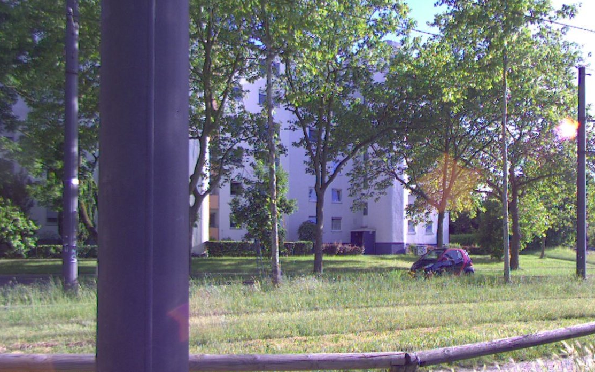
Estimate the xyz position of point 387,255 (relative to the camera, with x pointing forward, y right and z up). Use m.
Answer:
(41.35, 7.25, -5.35)

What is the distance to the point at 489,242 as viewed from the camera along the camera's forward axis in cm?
4787

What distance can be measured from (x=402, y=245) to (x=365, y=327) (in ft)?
147

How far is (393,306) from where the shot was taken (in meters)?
10.7

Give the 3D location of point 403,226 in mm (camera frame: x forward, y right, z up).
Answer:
(57050, 11715, -4316)

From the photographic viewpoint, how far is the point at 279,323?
8582mm

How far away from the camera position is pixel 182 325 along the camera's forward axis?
7.96 meters

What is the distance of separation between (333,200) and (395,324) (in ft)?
145

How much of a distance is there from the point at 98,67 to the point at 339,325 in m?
7.14

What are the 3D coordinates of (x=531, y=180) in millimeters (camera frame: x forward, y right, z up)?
(37790, 17408, 435)

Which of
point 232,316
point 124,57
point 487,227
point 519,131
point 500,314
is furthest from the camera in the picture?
point 487,227

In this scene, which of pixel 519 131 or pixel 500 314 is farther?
pixel 519 131

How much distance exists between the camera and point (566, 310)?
10029 millimetres

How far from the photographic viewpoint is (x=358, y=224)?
54.1 meters

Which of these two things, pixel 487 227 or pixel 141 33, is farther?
pixel 487 227

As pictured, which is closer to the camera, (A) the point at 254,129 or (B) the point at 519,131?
(A) the point at 254,129

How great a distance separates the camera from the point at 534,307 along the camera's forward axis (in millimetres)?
10241

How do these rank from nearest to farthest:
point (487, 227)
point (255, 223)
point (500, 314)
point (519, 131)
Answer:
point (500, 314), point (519, 131), point (255, 223), point (487, 227)

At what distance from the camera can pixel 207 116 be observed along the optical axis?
22055mm

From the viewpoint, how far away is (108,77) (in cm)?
191

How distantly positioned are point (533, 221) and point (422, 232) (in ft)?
68.0

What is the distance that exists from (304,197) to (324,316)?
42.4m

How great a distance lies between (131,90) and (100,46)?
0.17 m
